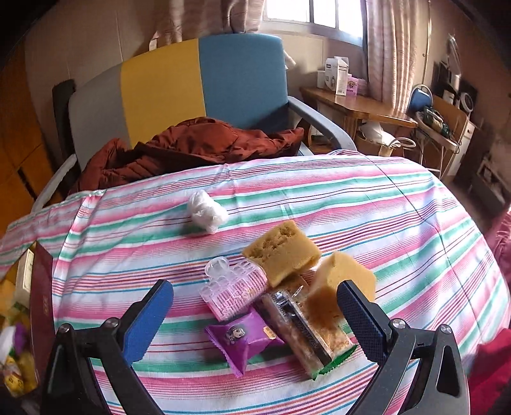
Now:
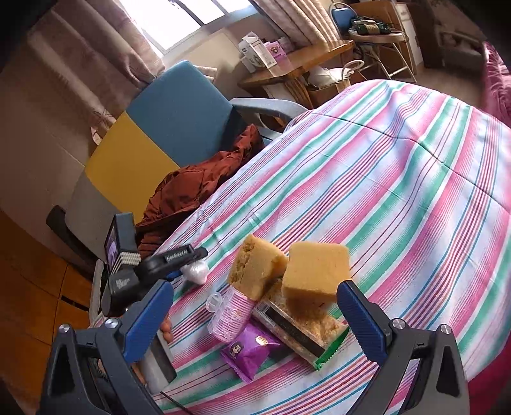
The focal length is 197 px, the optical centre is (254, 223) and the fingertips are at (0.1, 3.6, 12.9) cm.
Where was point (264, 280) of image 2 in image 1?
[291, 271]
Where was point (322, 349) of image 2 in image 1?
[330, 359]
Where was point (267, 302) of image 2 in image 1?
[285, 294]
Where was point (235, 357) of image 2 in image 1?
[233, 341]
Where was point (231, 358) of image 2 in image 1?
[223, 340]
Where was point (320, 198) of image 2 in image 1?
[354, 228]
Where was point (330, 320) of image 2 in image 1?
[341, 334]
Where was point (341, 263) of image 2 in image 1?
[369, 287]
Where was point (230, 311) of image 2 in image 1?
[243, 286]
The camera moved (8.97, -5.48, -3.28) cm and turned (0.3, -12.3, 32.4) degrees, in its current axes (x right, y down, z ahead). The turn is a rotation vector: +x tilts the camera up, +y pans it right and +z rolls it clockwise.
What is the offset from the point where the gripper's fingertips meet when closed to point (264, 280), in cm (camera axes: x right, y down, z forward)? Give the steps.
Match in image 1: (291, 271)
Lens distortion: small
Corrected for the turn = (291, 271) rotated by (-0.3, 12.3, -32.4) degrees = (358, 234)
Shift in x = 358 − 264 = 94 px
Pixels from centre = 358 − 254 = 104 px
Depth = (focal length × move right − pixels from centre × move ahead) / shift = (197 × 8.97 − 104 × (-3.28)) / 94 = (1767.09 − (-341.12)) / 94 = 2108.21 / 94 = 22.4 cm
Right of the camera ≈ 1.2 cm
Down from the camera ≈ 6.7 cm
Offset = (right, down, depth) − fingertips = (1.2, 6.7, 22.4) − (0.1, 3.6, 12.9) = (1.1, 3.1, 9.5) cm
If I closed now, would that point be between the fingertips? no
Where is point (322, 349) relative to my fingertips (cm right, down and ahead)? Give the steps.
Match in image 1: (330, 359)
Lens distortion: too large to triangulate
Depth ≈ 14.8 cm
Right of the camera ≈ 6.3 cm
Down from the camera ≈ 11.6 cm
Offset = (right, down, depth) − fingertips = (6.3, 11.6, 14.8) − (0.1, 3.6, 12.9) = (6.2, 8.0, 1.9) cm
If I closed now, would that point be between the fingertips? no
